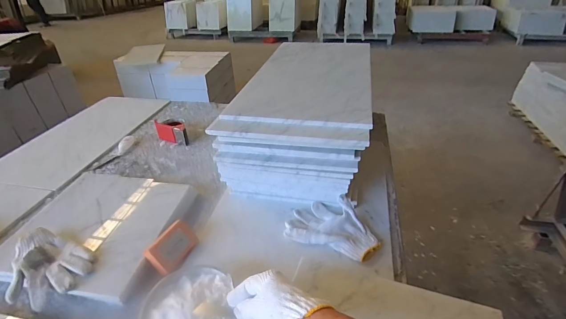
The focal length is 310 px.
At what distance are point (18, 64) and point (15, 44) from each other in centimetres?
12.2

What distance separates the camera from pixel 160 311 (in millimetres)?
482

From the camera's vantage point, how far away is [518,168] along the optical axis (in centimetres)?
200.5

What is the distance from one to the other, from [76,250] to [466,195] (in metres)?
1.89

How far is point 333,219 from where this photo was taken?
0.67 m

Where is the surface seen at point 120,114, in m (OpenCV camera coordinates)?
(-0.600, -0.167, 1.156)

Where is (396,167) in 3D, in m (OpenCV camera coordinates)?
(0.803, 0.055, 2.212)

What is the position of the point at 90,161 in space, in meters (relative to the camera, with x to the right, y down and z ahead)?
(-0.571, 0.005, 0.929)

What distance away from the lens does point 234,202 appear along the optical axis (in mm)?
759

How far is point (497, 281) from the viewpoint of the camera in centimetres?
149.6

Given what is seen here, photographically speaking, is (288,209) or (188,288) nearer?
(188,288)

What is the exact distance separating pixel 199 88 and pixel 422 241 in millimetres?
1765

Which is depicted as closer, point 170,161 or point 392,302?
point 392,302

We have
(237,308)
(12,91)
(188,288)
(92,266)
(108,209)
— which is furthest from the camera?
(12,91)

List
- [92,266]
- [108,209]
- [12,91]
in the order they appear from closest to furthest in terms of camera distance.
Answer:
[92,266]
[108,209]
[12,91]

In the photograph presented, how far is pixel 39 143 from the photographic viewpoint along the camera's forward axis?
38.49 inches

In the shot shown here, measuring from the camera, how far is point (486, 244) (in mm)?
1579

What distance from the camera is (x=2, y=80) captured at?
6.319 ft

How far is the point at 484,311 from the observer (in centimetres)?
45.8

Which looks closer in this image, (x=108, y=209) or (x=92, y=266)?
(x=92, y=266)

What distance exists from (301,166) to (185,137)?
0.48m

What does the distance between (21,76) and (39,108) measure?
229mm

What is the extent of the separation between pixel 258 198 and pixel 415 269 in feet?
3.74
